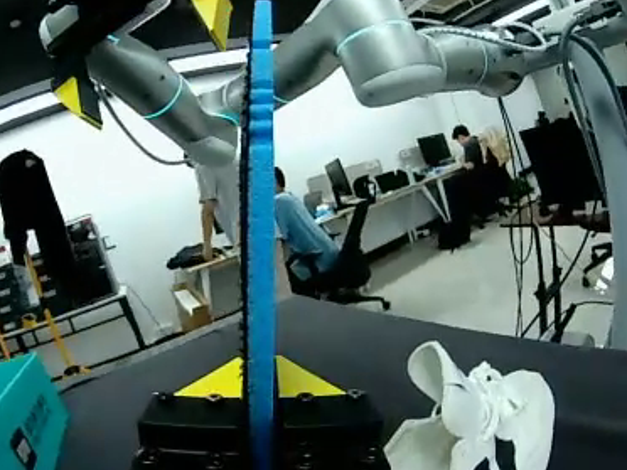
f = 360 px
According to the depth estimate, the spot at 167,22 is 2.7 m from the camera.
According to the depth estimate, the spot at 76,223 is 2.3 m from the camera.
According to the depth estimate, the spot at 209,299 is 2.8 m from the camera.
